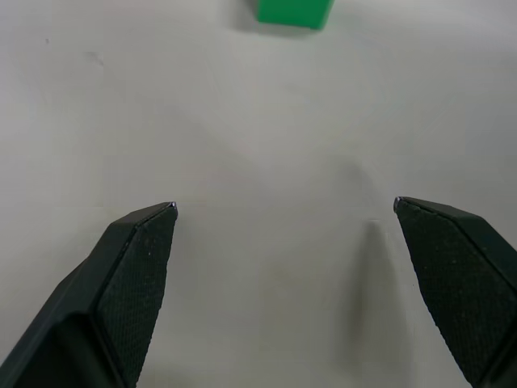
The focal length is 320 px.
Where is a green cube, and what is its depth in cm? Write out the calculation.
Location: (295, 12)
Endpoints: (258, 14), (328, 14)
Size in the image = 328 - 258 = 70 px
Actual size: about 3.0 cm
Distance = focal length * actual size / size in the image = 320 * 3.0 / 70 = 13.7 cm
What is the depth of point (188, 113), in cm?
11.4
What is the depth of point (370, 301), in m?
0.095
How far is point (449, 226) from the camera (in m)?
0.073
